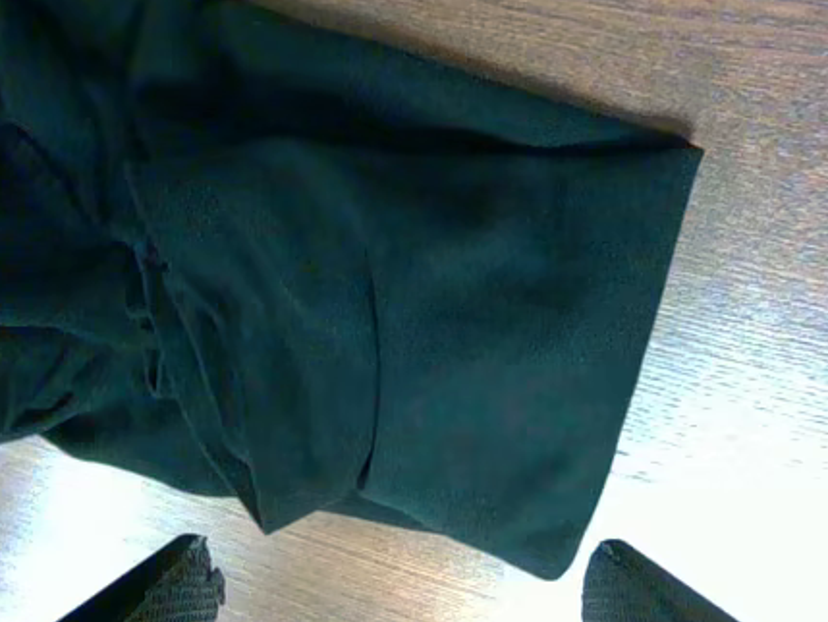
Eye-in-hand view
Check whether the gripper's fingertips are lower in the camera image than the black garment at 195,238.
yes
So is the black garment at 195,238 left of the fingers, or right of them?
left
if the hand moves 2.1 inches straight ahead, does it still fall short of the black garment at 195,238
yes
